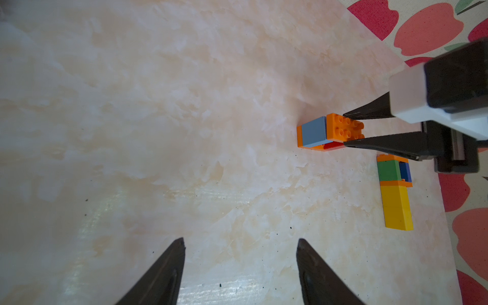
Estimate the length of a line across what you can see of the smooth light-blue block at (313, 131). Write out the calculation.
True span ~ 3.3 cm
Endpoints: (311, 121), (318, 145)
Apparent span = sqrt((318 - 311)**2 + (145 - 121)**2) = 25 px
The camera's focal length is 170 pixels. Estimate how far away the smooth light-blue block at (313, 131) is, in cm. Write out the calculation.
Depth = focal length * true span / apparent span = 170 * 3.3 / 25 = 22.4 cm
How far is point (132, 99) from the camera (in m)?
0.17
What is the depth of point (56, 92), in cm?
14.1
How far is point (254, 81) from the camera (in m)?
0.24
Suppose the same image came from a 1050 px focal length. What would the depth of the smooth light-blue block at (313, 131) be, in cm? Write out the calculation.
Depth = focal length * true span / apparent span = 1050 * 3.3 / 25 = 138.6 cm
